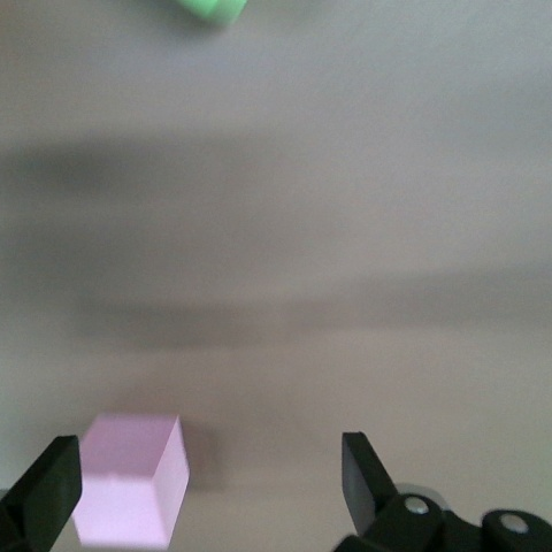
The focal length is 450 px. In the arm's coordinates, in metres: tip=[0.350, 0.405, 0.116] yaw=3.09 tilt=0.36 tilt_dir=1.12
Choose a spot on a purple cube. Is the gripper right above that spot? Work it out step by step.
Purple cube: at (132, 454)
Where the gripper would land: (250, 292)
Offset right in the image ≈ -0.067 m
Offset up in the image ≈ -0.093 m
Image right, in the arm's axes = (cos(yaw), sin(yaw)) = (cos(3.09), sin(3.09)) = (-0.999, 0.052)
Image up, in the arm's axes = (-sin(yaw), cos(yaw)) = (-0.052, -0.999)
Move = offset right × image right + offset up × image up = -0.067 × (-0.999, 0.052) + (-0.093) × (-0.052, -0.999) = (0.072, 0.089) m
Goal = tip + move = (0.350, 0.405) + (0.072, 0.089) = (0.422, 0.494) m
Distance to move = √(0.072² + 0.089²) = 0.114 m
Lined up (within 0.02 m)? 0.114 ≥ 0.02, so no
